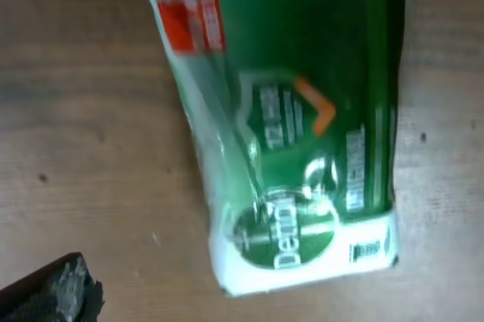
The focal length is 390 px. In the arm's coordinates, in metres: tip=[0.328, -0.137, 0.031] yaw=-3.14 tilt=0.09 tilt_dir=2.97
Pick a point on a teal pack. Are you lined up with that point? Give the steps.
Teal pack: at (281, 33)
Where the gripper would land: (272, 250)
Offset right in the picture ≈ 0.002 m
Offset up in the picture ≈ 0.057 m
Picture right, in the arm's axes = (cos(yaw), sin(yaw)) = (cos(-3.14), sin(-3.14)) = (-1.000, -0.002)
Picture up, in the arm's axes = (-sin(yaw), cos(yaw)) = (0.002, -1.000)
Move = offset right × picture right + offset up × picture up = 0.002 × (-1.000, -0.002) + 0.057 × (0.002, -1.000) = (-0.002, -0.057) m
Target = tip + move = (0.328, -0.137) + (-0.002, -0.057) = (0.326, -0.194) m
Distance to move = √((-0.002)² + (-0.057)²) = 0.057 m
Lined up (within 0.02 m)? 0.057 ≥ 0.02, so no
